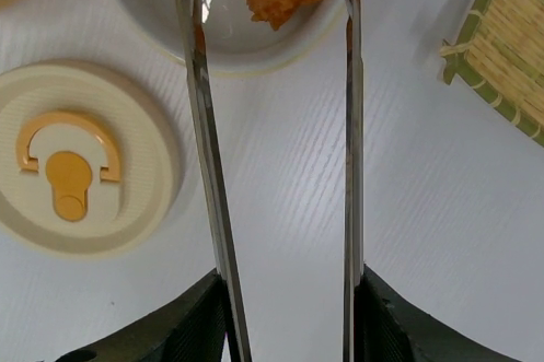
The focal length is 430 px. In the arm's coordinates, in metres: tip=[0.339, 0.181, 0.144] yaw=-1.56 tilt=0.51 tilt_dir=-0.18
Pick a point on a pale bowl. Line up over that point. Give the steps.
Pale bowl: pixel (235, 54)
Spot straight below the gripper: (271, 167)
Gap right in the picture ≈ -0.018 m
Gap up in the picture ≈ 0.067 m
Picture right, in the arm's axes = (cos(yaw), sin(yaw)) = (cos(-1.56), sin(-1.56)) = (0.011, -1.000)
Picture up, in the arm's axes = (-sin(yaw), cos(yaw)) = (1.000, 0.011)
Move = gap right × picture right + gap up × picture up = -0.018 × (0.011, -1.000) + 0.067 × (1.000, 0.011) = (0.067, 0.019) m
Goal = tip + move = (0.339, 0.181) + (0.067, 0.019) = (0.406, 0.200) m
Distance to move = √(0.067² + 0.019²) = 0.070 m
Lined up already (within 0.02 m)? 0.070 ≥ 0.02, so no
